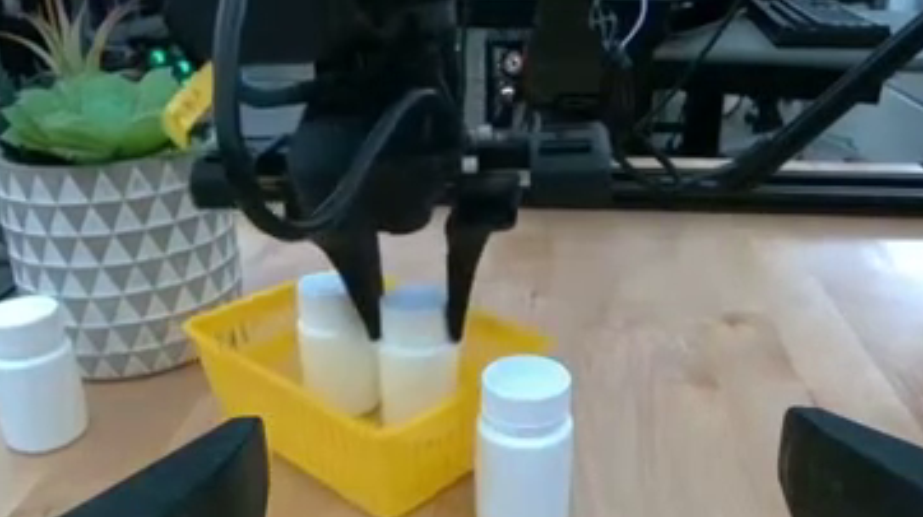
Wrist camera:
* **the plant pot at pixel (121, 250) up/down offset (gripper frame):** 2.9 inches down
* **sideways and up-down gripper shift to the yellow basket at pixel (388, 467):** 1.3 inches to the left, then 5.0 inches down
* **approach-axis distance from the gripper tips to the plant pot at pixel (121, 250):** 12.8 inches
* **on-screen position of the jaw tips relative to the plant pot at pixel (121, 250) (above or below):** Below
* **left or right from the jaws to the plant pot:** Left
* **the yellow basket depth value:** 13.4 inches
